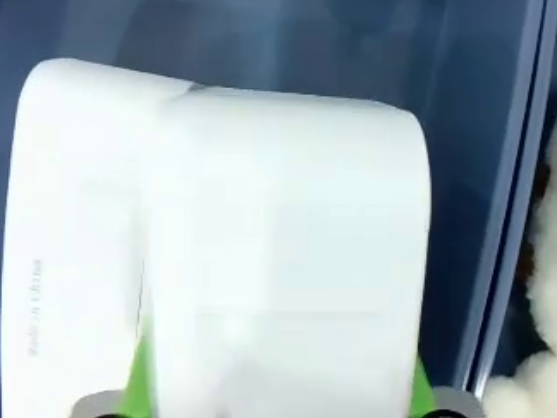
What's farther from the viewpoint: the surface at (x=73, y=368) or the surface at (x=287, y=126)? the surface at (x=73, y=368)
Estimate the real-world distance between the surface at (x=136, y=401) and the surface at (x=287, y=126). 5.6 cm
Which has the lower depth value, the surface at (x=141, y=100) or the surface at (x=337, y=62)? the surface at (x=141, y=100)
